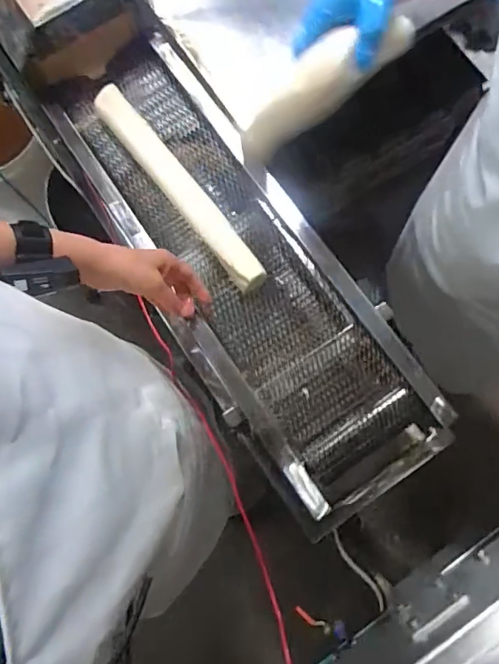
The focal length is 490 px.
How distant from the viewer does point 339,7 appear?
0.435 m

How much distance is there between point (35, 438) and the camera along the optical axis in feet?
0.868

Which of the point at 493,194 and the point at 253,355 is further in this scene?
the point at 253,355

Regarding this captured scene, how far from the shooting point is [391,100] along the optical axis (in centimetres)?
119.2

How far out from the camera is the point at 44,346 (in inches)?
11.94

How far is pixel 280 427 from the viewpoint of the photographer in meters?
0.645

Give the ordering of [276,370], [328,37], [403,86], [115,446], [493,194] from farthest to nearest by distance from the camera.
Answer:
[403,86] → [276,370] → [493,194] → [328,37] → [115,446]

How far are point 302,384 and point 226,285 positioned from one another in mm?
173

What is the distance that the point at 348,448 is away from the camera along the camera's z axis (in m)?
0.650

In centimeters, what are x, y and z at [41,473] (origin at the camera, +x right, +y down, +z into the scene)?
(-11.1, 7.6, 26.2)

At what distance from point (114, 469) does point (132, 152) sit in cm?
56.0

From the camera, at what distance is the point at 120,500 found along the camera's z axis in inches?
12.44

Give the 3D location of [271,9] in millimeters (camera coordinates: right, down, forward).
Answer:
(36, -539, 819)

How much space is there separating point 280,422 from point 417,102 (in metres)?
0.927

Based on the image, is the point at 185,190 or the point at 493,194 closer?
the point at 493,194

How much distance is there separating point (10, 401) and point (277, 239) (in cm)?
51.9

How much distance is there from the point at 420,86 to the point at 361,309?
0.779 metres

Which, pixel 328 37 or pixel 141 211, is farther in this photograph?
pixel 141 211

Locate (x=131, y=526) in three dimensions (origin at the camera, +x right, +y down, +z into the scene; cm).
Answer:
(-7.7, 12.7, 32.0)

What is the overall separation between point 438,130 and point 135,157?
0.789m

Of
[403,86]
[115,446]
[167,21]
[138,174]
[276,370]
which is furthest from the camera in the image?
[403,86]

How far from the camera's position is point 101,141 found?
0.754 metres

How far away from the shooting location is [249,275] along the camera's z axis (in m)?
0.652
